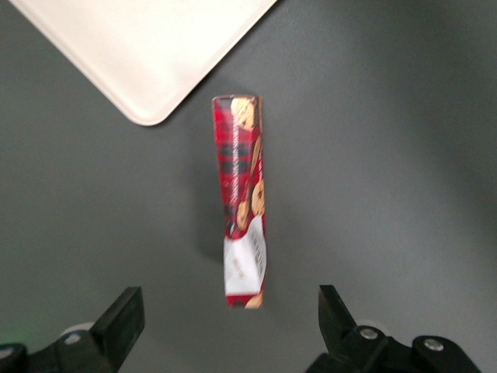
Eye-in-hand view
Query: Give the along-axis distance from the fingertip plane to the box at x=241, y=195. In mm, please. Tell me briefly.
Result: 153 millimetres forward.
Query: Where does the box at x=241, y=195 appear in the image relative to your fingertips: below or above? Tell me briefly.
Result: In the image, the box at x=241, y=195 is above the fingertips.
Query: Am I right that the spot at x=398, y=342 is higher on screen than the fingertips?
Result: No.
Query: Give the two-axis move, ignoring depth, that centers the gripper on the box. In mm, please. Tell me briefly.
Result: Approximately 4 millimetres to the right and 23 millimetres up.
